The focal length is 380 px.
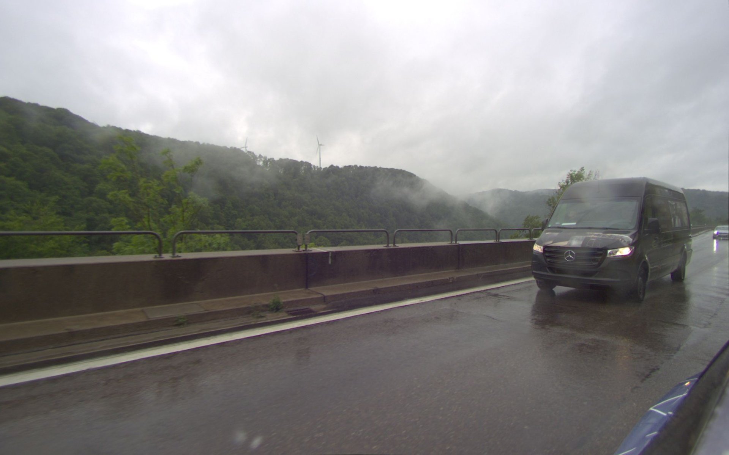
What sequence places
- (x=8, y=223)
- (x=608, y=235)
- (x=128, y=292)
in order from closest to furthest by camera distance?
(x=128, y=292) < (x=608, y=235) < (x=8, y=223)

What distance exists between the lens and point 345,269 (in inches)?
315

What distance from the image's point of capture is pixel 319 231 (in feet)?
25.5

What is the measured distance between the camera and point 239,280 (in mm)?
6583

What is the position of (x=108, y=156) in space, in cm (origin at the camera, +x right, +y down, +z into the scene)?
(-663, -169, 993)

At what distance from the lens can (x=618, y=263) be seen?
23.1 feet

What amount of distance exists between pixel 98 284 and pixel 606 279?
851cm

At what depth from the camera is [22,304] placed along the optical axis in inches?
187

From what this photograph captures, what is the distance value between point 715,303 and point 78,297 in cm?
1065

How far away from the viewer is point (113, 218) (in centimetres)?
1065

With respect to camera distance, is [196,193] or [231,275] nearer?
[231,275]

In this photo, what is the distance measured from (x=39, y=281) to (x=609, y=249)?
9223 mm

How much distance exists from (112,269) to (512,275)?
390 inches

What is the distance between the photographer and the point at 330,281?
7.78 m

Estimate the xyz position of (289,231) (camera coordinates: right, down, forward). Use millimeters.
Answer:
(-1360, 155, 7300)

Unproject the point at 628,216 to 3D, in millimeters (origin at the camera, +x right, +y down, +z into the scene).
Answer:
(6049, -141, 8467)

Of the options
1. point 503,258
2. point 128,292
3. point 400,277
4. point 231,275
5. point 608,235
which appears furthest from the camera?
point 503,258

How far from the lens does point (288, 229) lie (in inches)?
291

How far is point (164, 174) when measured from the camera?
10281mm

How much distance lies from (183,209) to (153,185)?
59.2 inches

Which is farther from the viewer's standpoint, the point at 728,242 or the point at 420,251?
the point at 728,242

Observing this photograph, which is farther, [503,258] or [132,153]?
[503,258]

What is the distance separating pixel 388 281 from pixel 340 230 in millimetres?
1542
